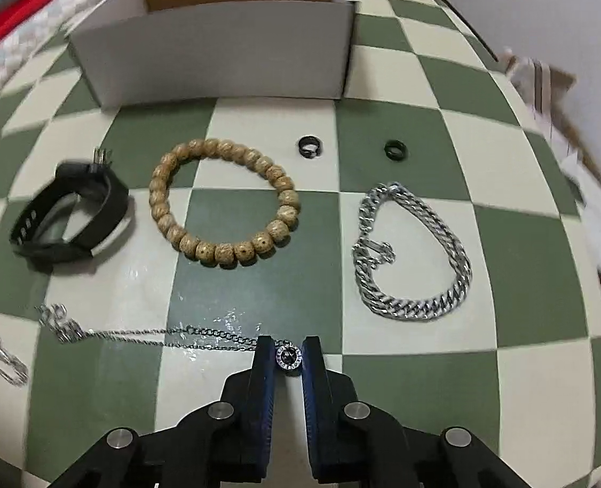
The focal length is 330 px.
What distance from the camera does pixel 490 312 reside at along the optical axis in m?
0.13

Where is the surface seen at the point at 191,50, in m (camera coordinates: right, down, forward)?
(-0.062, -0.114, 0.160)

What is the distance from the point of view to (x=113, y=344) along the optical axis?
0.12 m

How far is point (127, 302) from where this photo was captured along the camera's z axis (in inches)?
5.20

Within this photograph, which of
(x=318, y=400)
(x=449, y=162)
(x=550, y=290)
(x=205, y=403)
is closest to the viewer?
(x=318, y=400)

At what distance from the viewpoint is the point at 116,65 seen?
162 millimetres

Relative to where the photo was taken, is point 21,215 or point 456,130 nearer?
point 21,215

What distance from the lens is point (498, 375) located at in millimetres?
121

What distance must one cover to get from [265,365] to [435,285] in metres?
0.09

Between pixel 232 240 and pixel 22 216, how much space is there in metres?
0.12

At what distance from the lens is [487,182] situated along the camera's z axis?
0.558 ft

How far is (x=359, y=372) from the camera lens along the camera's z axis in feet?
0.40

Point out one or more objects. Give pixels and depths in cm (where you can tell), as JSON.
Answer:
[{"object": "round pendant", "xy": [289, 357], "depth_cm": 12.4}, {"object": "heavy silver chain bracelet", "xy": [418, 311]}, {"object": "wooden bead bracelet", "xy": [285, 199]}, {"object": "green-and-cream checked table", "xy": [450, 76], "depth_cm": 22.1}, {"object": "black watch band", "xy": [71, 215]}]

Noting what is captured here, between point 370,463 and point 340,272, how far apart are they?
0.09 meters

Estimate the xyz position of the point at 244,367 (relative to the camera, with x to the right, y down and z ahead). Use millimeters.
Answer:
(-22, 49, 122)

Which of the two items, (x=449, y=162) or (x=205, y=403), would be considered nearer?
(x=205, y=403)

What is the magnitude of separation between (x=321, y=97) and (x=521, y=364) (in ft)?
0.62

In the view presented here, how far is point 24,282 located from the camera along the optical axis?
0.437 ft
